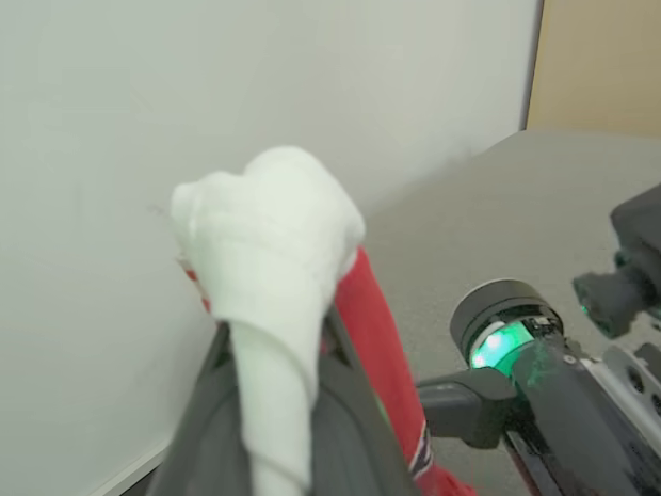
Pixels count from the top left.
<question>Tell me the distance between the surface at (361, 145) and the surface at (96, 300). Measure in inches. Digits only.</question>
<answer>22.0</answer>
<question>Kindly provide the distance between the surface at (261, 72) and the surface at (130, 319). Measure in inches. Digits only.</question>
<answer>15.4</answer>
<question>So how much further back is the surface at (361, 145) than the surface at (69, 463), then (inches)? Digits only.</question>
<answer>13.4</answer>
